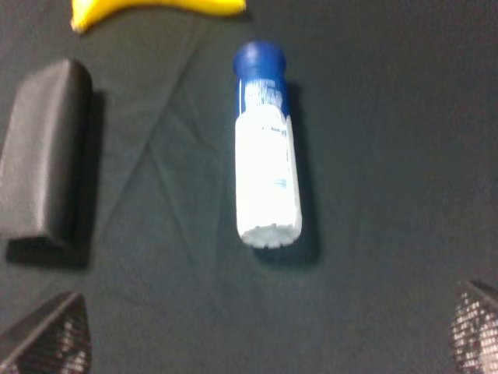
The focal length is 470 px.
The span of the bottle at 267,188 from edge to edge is 4.8 centimeters.
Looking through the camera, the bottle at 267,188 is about 35.9 centimeters away.
